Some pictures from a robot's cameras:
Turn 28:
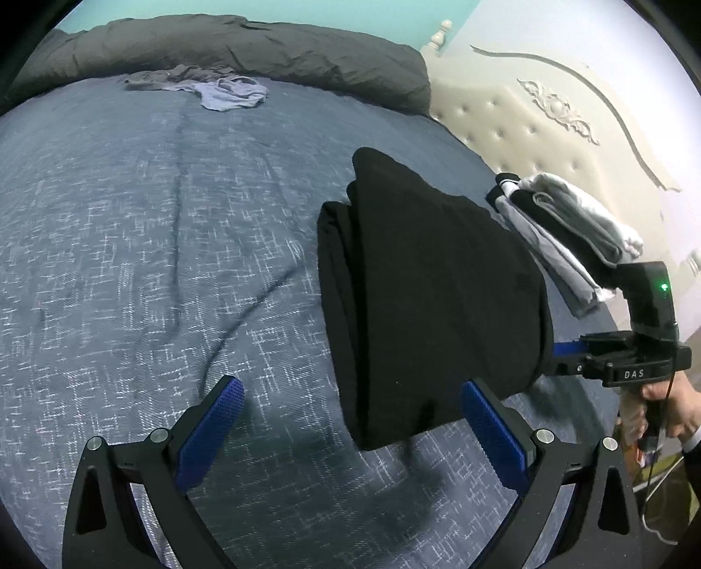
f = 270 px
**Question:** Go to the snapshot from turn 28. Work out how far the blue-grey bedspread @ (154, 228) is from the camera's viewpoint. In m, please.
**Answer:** 0.173 meters

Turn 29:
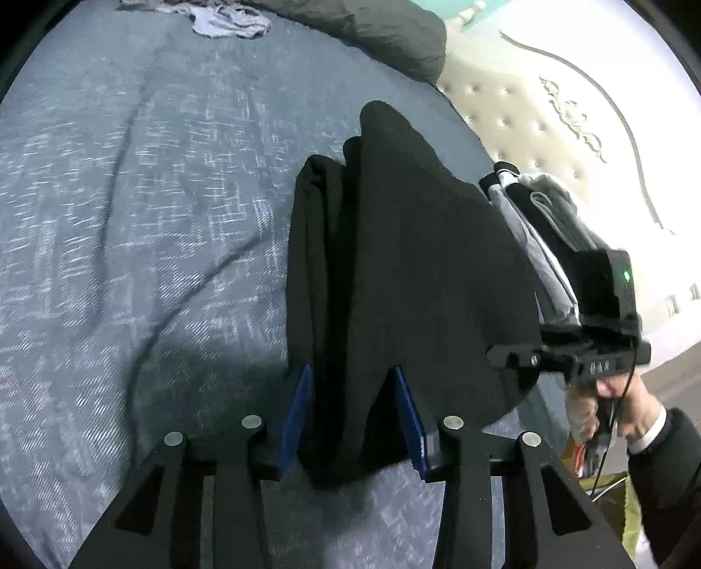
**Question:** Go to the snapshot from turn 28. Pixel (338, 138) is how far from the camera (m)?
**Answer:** 0.448 meters

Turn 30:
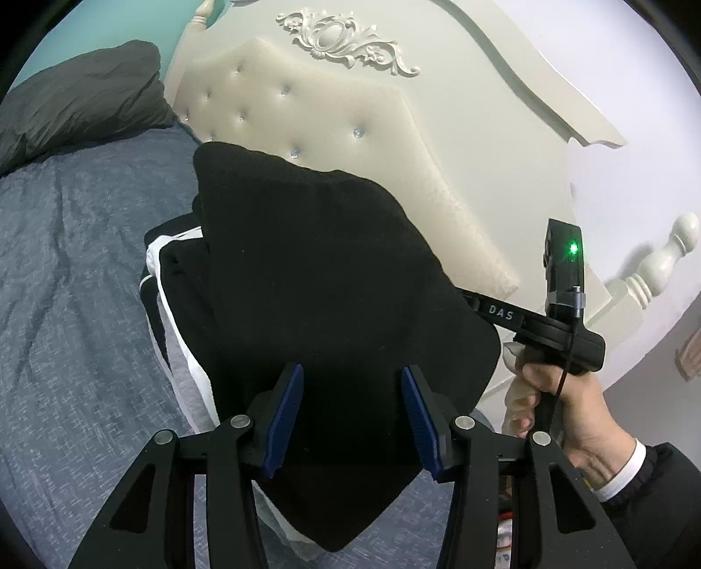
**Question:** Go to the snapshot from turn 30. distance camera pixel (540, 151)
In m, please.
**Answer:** 0.270 meters

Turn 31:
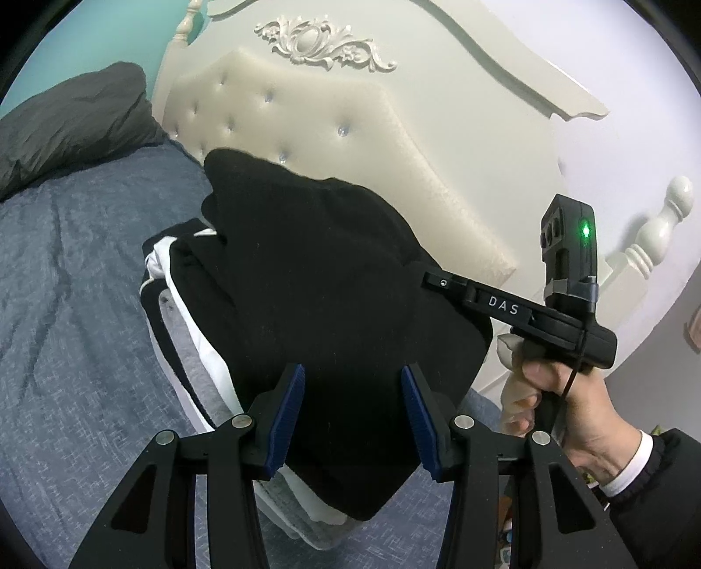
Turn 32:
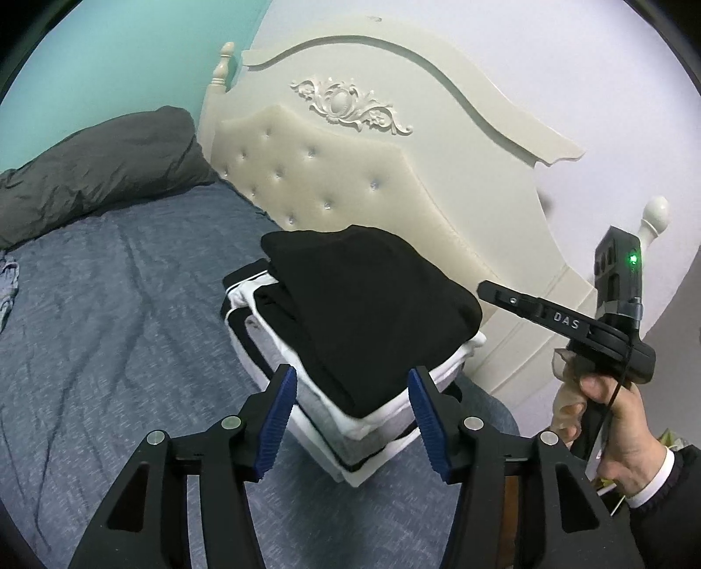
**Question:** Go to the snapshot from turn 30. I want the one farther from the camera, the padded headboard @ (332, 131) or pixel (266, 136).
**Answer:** pixel (266, 136)

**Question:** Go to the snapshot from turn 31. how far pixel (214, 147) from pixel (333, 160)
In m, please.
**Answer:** 0.351 meters

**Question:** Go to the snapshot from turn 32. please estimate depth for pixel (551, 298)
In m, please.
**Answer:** 0.419 meters

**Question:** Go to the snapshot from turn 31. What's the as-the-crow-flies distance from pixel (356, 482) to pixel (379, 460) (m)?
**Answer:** 0.014 meters

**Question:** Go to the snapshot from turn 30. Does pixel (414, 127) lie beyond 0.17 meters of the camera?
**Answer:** yes

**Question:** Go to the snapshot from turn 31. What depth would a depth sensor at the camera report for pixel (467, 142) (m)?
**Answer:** 0.319 meters

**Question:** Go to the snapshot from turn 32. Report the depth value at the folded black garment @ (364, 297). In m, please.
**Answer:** 0.277 meters

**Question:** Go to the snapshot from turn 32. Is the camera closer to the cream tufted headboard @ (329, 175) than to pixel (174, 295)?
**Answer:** no

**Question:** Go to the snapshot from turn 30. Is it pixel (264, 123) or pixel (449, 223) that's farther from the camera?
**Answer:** pixel (264, 123)

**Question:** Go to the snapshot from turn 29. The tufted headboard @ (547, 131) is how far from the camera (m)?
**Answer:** 0.585 meters

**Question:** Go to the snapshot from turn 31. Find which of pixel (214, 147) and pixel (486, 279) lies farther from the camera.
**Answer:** pixel (214, 147)

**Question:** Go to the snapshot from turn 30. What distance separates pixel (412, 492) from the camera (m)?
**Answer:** 0.295 meters

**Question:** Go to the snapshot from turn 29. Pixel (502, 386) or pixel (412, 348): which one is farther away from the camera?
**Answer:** pixel (502, 386)

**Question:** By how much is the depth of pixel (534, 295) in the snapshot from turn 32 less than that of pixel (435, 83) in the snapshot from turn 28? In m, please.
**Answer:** 0.446 meters

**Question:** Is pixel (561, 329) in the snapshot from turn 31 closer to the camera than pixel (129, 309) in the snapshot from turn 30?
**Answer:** yes

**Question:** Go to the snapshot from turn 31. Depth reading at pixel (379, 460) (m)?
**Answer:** 0.103 meters

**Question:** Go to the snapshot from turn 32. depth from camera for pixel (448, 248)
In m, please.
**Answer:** 0.498 meters

